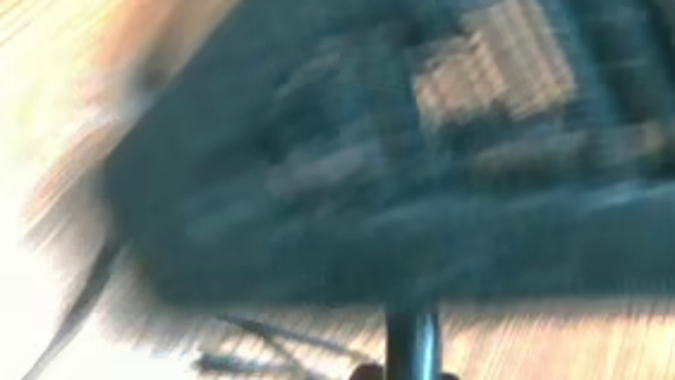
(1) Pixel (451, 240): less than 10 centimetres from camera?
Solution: Yes.
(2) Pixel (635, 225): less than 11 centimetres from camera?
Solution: Yes.
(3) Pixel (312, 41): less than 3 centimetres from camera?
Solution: No.
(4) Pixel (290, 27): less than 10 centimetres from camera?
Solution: Yes.
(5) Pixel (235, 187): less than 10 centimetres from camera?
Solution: Yes.
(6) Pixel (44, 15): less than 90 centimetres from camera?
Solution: Yes.
